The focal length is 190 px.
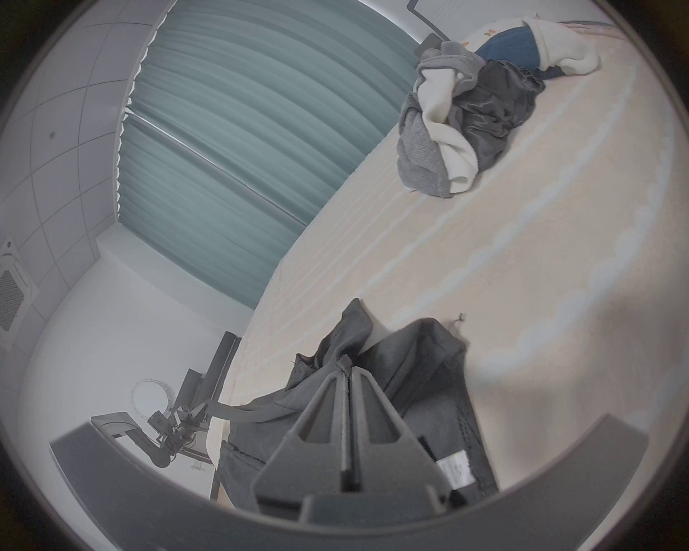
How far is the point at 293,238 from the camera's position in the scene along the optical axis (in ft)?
5.583

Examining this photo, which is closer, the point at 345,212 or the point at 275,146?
the point at 345,212

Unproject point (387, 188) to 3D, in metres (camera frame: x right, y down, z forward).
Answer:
(0.096, -0.194, 0.385)

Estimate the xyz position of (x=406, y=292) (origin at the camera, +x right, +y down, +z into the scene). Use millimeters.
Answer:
(63, 17, 183)

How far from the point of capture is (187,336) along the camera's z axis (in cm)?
174.0

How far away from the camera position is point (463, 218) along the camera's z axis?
0.543ft

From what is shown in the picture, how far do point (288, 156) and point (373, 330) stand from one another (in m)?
1.507

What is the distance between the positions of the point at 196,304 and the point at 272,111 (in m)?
2.227

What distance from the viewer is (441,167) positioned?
182 millimetres

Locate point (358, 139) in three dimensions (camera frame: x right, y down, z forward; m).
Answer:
(0.104, -0.994, 1.169)

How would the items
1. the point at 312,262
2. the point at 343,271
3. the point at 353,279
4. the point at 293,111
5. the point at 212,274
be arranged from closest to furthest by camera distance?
the point at 353,279
the point at 343,271
the point at 312,262
the point at 293,111
the point at 212,274

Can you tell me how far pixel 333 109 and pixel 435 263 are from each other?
1.446 m

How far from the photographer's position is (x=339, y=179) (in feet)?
4.475

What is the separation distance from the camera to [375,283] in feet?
0.772

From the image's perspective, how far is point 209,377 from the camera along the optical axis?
1.669 metres

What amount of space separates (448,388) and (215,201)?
78.28 inches

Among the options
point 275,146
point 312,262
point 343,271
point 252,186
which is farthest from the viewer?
point 252,186

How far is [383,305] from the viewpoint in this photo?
0.660ft

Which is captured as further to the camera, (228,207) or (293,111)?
(228,207)

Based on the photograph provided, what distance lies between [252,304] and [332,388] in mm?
2567

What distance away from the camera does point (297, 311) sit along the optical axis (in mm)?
443

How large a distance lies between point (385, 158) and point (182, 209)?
2013 millimetres

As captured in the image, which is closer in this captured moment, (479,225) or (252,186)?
(479,225)
